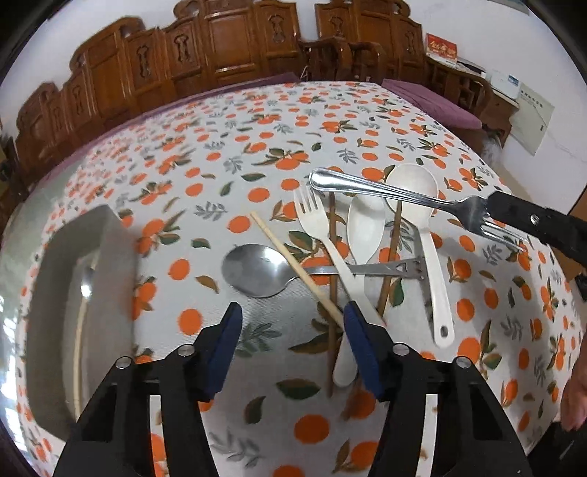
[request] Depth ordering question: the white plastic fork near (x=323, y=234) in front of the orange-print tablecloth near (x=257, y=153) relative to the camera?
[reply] Yes
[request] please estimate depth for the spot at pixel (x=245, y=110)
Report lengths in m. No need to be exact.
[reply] 0.36 m or so.
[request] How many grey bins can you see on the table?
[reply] Just one
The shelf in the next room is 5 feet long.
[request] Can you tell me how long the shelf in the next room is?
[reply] 5 feet
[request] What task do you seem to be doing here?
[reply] Sorting a pile of utensils on a table, probably into the grey bin.
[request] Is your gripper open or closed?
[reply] Open
